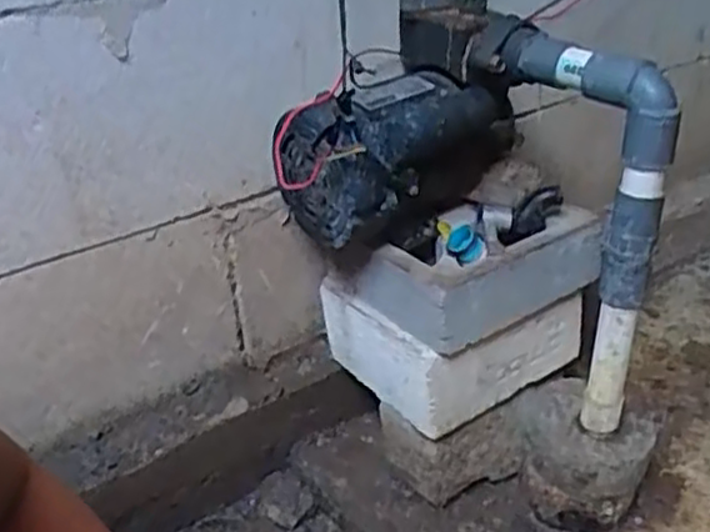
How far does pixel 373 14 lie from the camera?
31.58 inches

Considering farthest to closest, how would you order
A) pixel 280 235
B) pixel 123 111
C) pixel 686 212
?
pixel 686 212 > pixel 280 235 > pixel 123 111

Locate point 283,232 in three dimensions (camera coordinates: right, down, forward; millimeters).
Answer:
(-73, -34, 829)

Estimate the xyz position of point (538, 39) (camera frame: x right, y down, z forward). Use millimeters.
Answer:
(158, -196, 697)

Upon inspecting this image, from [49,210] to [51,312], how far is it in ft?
0.32

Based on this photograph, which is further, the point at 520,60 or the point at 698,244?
the point at 698,244

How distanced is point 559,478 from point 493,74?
0.38 metres

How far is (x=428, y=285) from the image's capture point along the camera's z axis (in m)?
0.70

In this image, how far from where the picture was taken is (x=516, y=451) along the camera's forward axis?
821 mm

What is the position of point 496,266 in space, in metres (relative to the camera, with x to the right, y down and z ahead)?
(0.126, 0.001, 0.720)

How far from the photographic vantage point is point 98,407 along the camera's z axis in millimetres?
788

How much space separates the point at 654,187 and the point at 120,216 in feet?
1.48

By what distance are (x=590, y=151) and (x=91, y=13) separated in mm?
556

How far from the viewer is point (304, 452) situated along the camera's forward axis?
884 mm

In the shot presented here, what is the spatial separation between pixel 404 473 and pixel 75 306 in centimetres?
36.5

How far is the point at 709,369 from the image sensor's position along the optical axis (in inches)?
38.60

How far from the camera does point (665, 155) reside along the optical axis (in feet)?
2.06

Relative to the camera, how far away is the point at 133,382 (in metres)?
0.80

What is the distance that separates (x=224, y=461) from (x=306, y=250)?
0.769ft

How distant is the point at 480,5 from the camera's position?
753mm

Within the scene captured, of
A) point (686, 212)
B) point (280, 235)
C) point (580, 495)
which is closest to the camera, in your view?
point (580, 495)

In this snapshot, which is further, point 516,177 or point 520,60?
point 516,177
